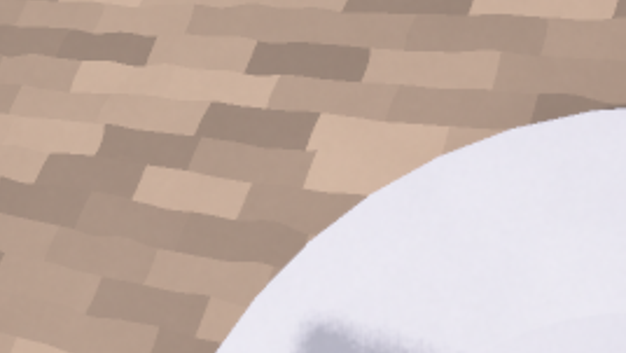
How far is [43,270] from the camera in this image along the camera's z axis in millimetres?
312

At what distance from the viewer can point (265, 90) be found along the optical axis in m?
0.31

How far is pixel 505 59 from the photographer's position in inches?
10.84

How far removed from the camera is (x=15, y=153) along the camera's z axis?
34.5 cm

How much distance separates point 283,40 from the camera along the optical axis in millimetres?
316
